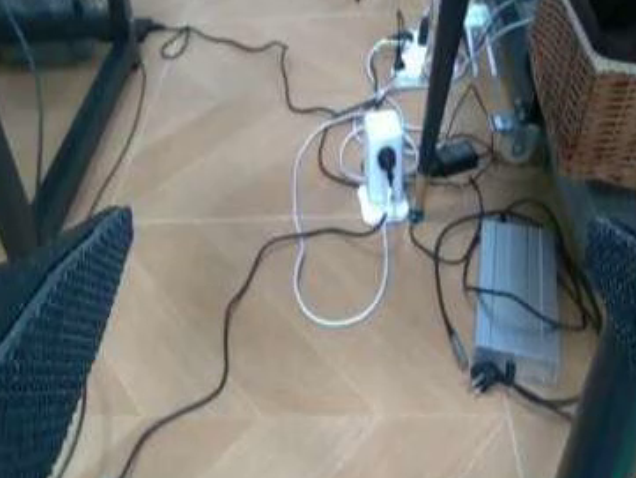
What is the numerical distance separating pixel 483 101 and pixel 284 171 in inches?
20.54

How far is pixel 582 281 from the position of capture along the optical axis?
41.52 inches

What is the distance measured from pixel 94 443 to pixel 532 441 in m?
0.687

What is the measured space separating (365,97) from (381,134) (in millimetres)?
386

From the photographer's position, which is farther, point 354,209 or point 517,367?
point 354,209

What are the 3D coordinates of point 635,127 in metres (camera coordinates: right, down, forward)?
(0.531, -0.140, 0.953)

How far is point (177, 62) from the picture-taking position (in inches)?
65.64

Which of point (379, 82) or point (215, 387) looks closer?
point (215, 387)

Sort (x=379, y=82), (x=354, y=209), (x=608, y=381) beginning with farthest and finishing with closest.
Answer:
1. (x=379, y=82)
2. (x=354, y=209)
3. (x=608, y=381)

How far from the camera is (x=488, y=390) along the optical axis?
937 millimetres

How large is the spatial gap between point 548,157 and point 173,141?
890 mm

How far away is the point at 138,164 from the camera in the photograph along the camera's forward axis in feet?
4.500

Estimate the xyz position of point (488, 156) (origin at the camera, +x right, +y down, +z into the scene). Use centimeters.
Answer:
(39.3, -14.3, 131.0)

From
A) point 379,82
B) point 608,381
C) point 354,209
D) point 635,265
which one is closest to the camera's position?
point 635,265

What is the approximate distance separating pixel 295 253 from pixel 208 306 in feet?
0.630

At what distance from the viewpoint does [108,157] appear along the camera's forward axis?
1392mm

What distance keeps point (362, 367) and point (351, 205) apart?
33.6 centimetres

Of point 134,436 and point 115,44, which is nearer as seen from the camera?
point 134,436

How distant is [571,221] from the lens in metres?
1.139

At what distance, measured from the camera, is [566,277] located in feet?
3.502

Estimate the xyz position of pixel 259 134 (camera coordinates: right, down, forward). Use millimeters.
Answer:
(-143, -195, 1419)

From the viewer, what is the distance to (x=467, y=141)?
130.5cm

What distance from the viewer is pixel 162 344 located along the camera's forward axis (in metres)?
1.032
